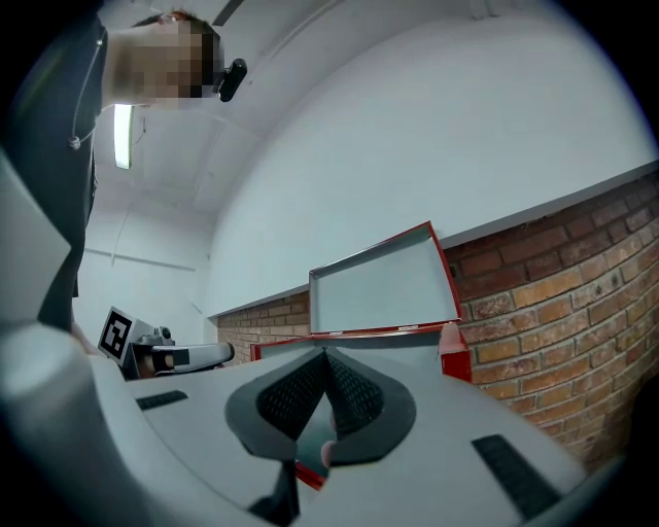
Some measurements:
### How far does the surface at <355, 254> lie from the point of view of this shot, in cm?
40.5

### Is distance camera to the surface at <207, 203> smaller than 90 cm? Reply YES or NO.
NO

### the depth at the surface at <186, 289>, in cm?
175.6

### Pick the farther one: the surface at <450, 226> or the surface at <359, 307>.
surface at <359, 307>

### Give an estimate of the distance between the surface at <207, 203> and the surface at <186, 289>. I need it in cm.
137.0

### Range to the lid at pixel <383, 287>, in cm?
34.9

